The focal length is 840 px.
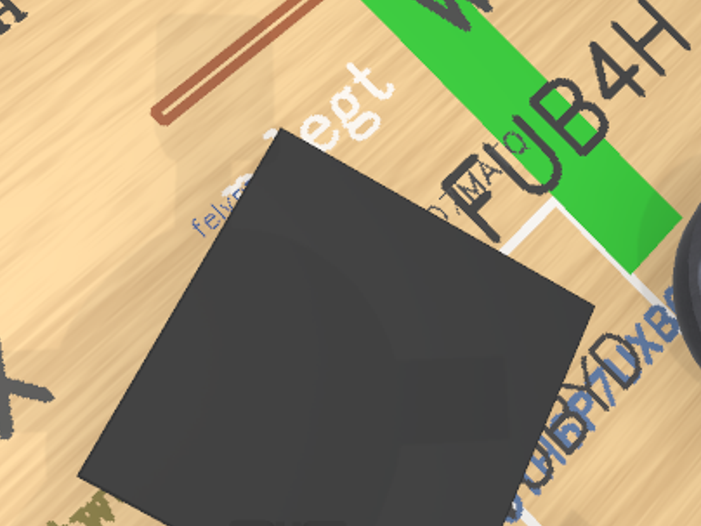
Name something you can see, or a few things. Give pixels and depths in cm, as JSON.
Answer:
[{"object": "box", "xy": [347, 389], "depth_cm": 21.4}]

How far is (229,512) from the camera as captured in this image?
0.200m

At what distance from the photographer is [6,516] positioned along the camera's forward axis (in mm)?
209

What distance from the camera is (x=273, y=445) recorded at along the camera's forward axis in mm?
206

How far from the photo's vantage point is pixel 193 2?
0.255 meters
